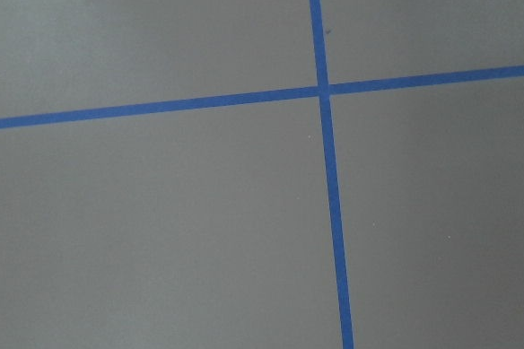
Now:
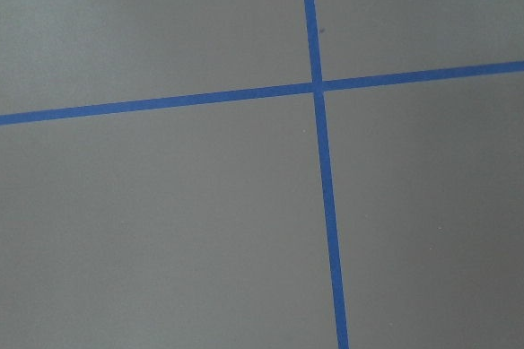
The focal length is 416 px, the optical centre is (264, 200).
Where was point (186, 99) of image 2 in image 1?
[187, 103]
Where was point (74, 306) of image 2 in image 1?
[73, 316]
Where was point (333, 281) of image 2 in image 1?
[339, 290]
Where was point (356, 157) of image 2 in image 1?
[363, 163]
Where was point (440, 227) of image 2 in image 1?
[447, 235]
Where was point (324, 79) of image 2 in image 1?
[330, 82]
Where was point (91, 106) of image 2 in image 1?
[89, 110]
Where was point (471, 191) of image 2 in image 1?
[480, 198]
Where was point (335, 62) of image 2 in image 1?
[341, 65]
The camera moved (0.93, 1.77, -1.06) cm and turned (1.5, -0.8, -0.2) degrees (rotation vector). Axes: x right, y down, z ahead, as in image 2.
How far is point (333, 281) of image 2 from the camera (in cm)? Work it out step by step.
In image 1: (339, 290)
Lens distortion: small
Without the rotation = (339, 290) rotated by (-1.5, 0.8, 0.2) degrees = (345, 302)
Disparity in y = 302 - 281 = 21 px
Pixels from centre = 302 - 200 = 102 px
Depth = (focal length × move down - pixels from centre × move ahead) / disparity = (416 × 1.77 - 102 × (-1.06)) / 21 = (736.32 - (-108.12)) / 21 = 844.44 / 21 = 40.2 cm
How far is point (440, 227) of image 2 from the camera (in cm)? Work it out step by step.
In image 1: (447, 235)
Lens distortion: small
Without the rotation = (447, 235) rotated by (-1.5, 0.8, 0.2) degrees = (454, 247)
Disparity in y = 247 - 227 = 20 px
Pixels from centre = 247 - 200 = 47 px
Depth = (focal length × move down - pixels from centre × move ahead) / disparity = (416 × 1.77 - 47 × (-1.06)) / 20 = (736.32 - (-49.82)) / 20 = 786.14 / 20 = 39.3 cm
